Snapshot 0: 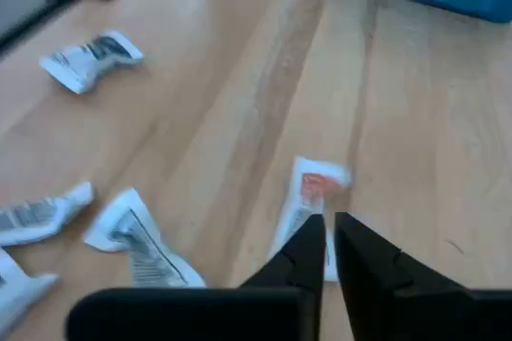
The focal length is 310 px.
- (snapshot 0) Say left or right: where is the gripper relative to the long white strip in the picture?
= right
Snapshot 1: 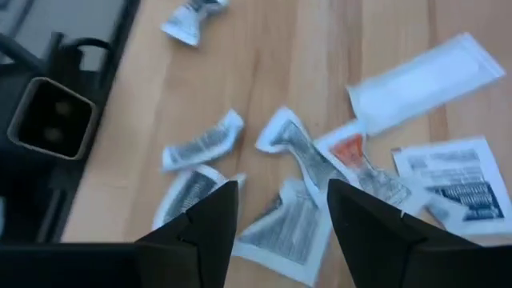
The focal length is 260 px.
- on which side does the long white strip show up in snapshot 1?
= right
